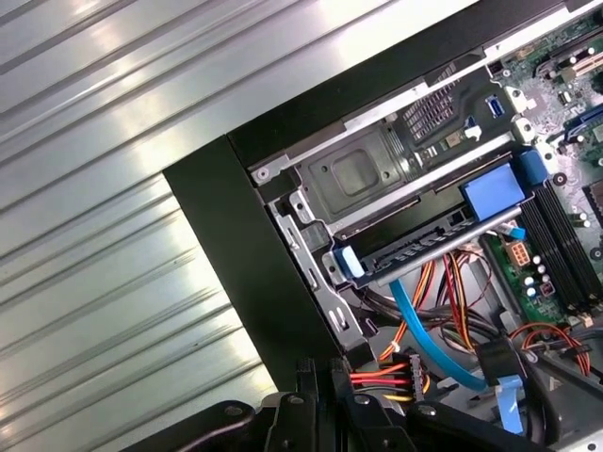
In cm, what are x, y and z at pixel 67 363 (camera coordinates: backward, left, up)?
(-35.9, 22.8, -13.0)

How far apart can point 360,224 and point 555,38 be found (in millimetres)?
288

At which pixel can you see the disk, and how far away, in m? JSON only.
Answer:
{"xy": [423, 247], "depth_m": 0.202}

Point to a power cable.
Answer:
(390, 380)

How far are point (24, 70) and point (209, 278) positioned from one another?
266 millimetres

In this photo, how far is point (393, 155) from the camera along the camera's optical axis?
0.35 meters

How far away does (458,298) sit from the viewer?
27.7 cm

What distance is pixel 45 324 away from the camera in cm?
35.9

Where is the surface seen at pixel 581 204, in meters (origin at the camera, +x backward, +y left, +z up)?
(-0.333, -0.254, 0.024)

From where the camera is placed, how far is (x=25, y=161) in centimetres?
35.7

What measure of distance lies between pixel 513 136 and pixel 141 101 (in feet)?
1.04

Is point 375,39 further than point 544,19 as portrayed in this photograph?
Yes

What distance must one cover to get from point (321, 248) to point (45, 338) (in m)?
0.32

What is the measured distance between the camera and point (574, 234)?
12.87 inches

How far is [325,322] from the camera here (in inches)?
7.08

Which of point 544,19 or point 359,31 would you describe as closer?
point 544,19

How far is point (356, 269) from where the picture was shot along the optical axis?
18.7 cm

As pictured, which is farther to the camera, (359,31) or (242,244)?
(359,31)

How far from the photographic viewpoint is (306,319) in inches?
7.05
